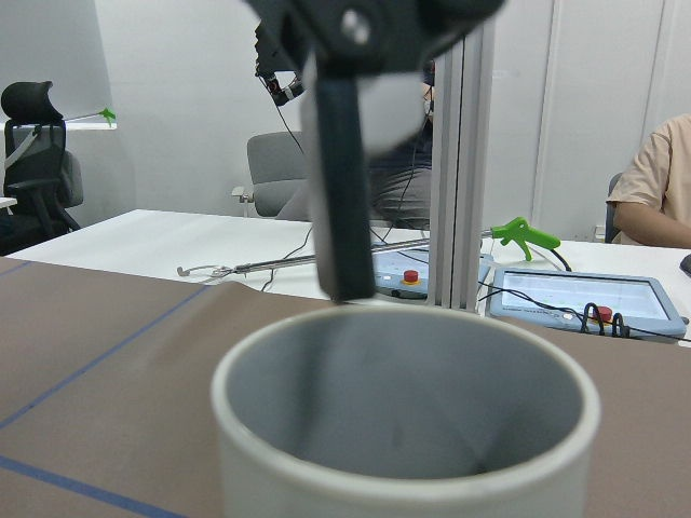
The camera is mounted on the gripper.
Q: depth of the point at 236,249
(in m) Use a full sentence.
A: From the viewpoint of this photo, the point at 236,249 is 1.290 m away.
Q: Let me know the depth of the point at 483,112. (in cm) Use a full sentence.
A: Relative to the camera, the point at 483,112 sits at a depth of 55.8 cm.
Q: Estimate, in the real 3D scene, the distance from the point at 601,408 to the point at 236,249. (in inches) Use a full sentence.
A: The distance of the point at 601,408 from the point at 236,249 is about 38.3 in.
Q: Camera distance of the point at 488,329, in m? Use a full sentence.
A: The camera sees the point at 488,329 at a depth of 0.138 m.
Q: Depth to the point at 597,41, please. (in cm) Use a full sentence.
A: The point at 597,41 lies at roughly 212.3 cm from the camera.
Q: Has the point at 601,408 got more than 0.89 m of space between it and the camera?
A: No.
